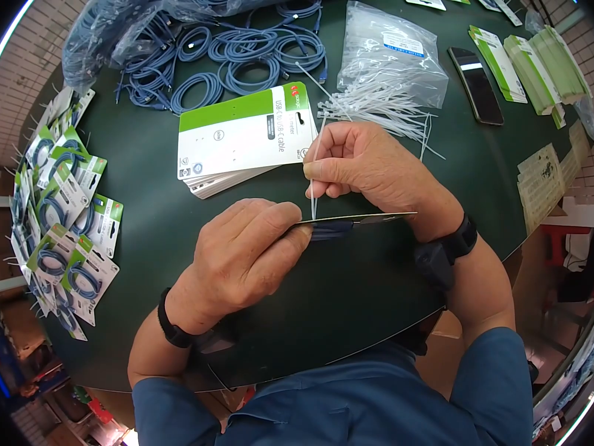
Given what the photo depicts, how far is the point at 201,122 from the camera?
0.866 ft

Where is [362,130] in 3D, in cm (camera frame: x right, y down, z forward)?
(6.4, -9.1, 20.4)

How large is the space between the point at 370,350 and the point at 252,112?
41.4 cm

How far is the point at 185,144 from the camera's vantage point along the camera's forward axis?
0.267 meters

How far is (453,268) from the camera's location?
204 mm

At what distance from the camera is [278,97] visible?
0.257 meters

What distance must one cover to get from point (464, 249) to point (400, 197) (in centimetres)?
10.2

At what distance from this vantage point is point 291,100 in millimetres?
256

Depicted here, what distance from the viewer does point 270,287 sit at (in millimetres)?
157

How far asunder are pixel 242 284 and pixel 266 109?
21.5cm

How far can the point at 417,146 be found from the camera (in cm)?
27.3

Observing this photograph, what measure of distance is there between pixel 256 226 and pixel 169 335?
180mm

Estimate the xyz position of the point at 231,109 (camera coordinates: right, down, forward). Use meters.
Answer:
(-0.086, -0.147, 0.263)

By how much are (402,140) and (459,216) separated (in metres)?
0.138

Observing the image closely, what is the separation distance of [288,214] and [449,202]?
15.5 cm

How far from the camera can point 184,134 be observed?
0.876 ft

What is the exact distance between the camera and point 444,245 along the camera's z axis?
20.7 centimetres

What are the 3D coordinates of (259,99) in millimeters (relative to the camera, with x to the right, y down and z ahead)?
(-48, -158, 260)
